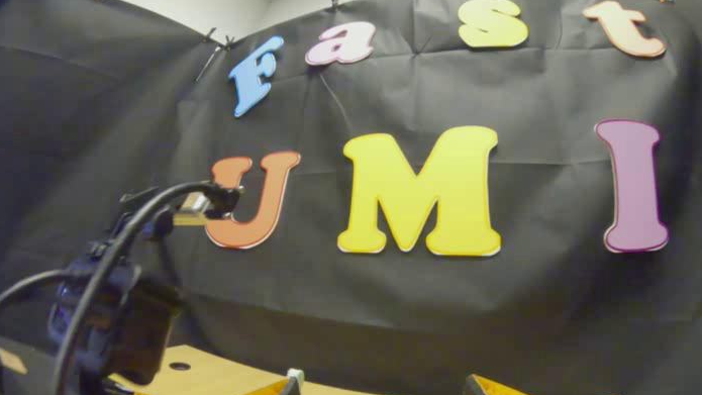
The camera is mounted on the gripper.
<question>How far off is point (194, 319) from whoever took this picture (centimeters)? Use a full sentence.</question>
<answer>From where the picture was taken, point (194, 319) is about 81.7 centimetres away.</answer>
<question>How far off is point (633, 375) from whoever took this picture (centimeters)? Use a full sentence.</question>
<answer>From where the picture was taken, point (633, 375) is about 34.0 centimetres away.</answer>
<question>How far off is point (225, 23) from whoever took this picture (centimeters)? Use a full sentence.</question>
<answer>From where the picture was taken, point (225, 23) is about 150.0 centimetres away.</answer>
